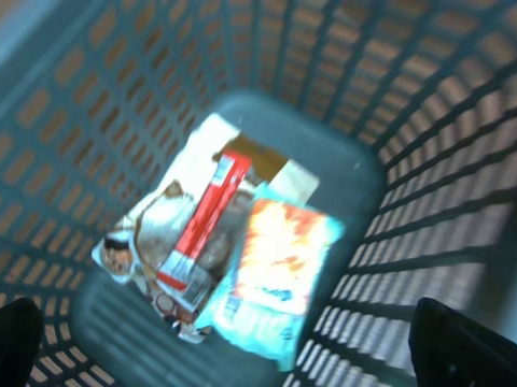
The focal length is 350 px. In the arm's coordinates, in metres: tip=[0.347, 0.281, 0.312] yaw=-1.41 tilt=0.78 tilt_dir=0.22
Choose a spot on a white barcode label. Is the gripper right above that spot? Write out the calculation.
White barcode label: at (225, 162)
Spot straight below the gripper: (231, 314)
Error right in the picture: about -0.007 m
Error up in the picture: about 0.159 m
Picture right, in the arm's axes = (cos(yaw), sin(yaw)) = (cos(-1.41), sin(-1.41)) = (0.160, -0.987)
Picture up, in the arm's axes = (-sin(yaw), cos(yaw)) = (0.987, 0.160)
Move = error right * picture right + error up * picture up = -0.007 * (0.160, -0.987) + 0.159 * (0.987, 0.160) = (0.156, 0.032) m
Target = tip + move = (0.347, 0.281) + (0.156, 0.032) = (0.503, 0.313) m
Length of the move = sqrt(0.156^2 + 0.032^2) = 0.159 m
Lined up (within 0.02 m)? 0.159 >= 0.02, so no
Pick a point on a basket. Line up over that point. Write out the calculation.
Basket: at (397, 90)
Spot straight below the gripper: (231, 314)
Error right in the picture: about 0.153 m
Error up in the picture: about 0.193 m
Picture right, in the arm's axes = (cos(yaw), sin(yaw)) = (cos(-1.41), sin(-1.41)) = (0.160, -0.987)
Picture up, in the arm's axes = (-sin(yaw), cos(yaw)) = (0.987, 0.160)
Move = error right * picture right + error up * picture up = 0.153 * (0.160, -0.987) + 0.193 * (0.987, 0.160) = (0.215, -0.120) m
Target = tip + move = (0.347, 0.281) + (0.215, -0.120) = (0.562, 0.161) m
Length of the move = sqrt(0.215^2 + (-0.120)^2) = 0.246 m
Lined up before the move (within 0.02 m)? 0.246 >= 0.02, so no
